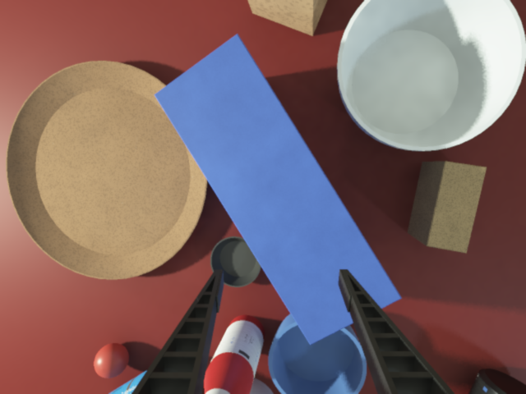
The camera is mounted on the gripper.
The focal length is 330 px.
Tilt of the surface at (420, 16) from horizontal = 69°
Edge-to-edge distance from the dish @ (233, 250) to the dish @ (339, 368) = 2 inches
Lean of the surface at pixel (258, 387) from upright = 11°
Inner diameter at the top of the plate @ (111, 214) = 10 inches
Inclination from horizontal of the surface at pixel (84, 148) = 0°
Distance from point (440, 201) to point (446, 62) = 6 inches
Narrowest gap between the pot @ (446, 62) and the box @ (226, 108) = 2 inches
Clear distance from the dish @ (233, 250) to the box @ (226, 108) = 1 inch
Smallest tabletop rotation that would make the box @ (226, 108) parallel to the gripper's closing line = 58°
